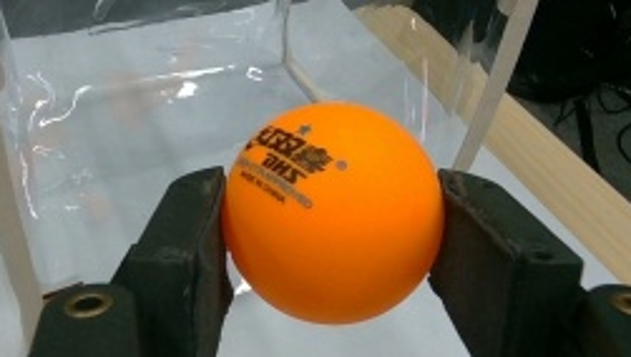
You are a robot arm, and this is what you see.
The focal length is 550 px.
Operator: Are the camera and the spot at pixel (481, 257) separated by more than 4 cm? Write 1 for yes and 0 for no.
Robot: 1
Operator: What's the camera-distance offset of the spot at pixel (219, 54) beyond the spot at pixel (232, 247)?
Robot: It's 37.2 cm farther away.
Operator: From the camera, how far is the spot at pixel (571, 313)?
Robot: Roughly 7.0 cm.
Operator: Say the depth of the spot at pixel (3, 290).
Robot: Approximately 28.2 cm.
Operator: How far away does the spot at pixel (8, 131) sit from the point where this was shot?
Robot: 16.9 cm.
